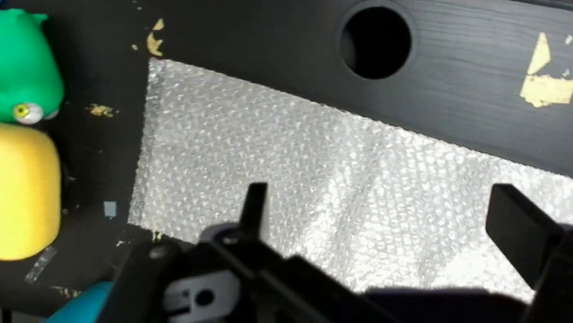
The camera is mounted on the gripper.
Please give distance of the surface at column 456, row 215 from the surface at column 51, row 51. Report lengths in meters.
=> Best guess: 0.487 meters.
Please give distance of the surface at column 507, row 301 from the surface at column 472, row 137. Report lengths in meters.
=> Best guess: 0.373 meters.
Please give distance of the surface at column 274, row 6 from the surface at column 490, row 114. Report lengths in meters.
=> Best guess: 0.254 meters.
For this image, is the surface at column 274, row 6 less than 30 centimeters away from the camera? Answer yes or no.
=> No
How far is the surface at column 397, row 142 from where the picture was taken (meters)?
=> Maybe 0.437 meters.
